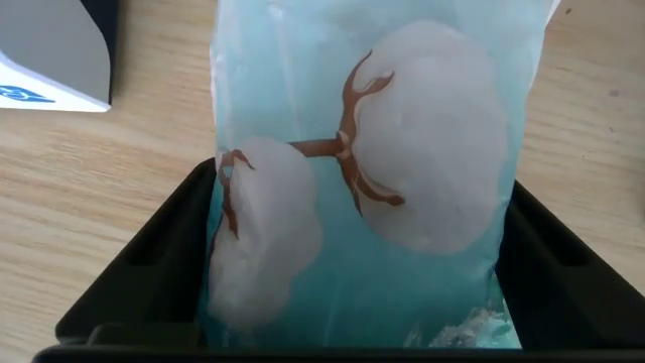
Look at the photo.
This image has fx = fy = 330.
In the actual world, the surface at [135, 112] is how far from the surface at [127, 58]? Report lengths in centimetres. 2.3
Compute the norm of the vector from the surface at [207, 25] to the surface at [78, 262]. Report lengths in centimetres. 12.0
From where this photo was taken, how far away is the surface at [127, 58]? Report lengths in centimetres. 14.2
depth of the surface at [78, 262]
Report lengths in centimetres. 14.9
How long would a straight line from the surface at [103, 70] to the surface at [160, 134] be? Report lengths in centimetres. 3.2
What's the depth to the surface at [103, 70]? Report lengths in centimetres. 13.2
